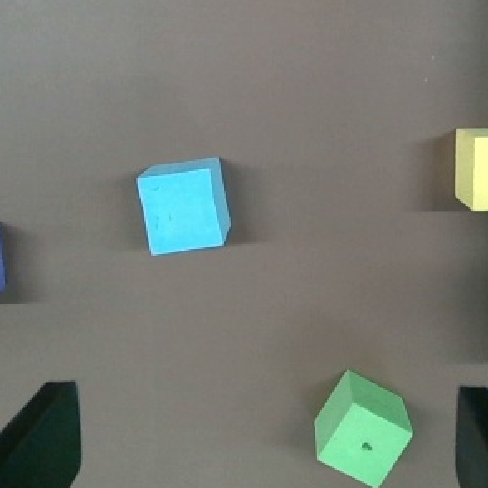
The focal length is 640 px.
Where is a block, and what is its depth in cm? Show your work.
Pixel: (362, 422)
Endpoints: (340, 472), (384, 388)
Size in pixels = √((384 − 340)² + (472 − 388)²) = 95 px
Real size ≈ 7.9 cm
Depth = focal length × real size / size in pixels = 640 × 7.9 / 95 = 53.2 cm
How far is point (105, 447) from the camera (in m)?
0.592
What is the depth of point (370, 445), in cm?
53.3
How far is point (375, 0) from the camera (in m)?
0.533
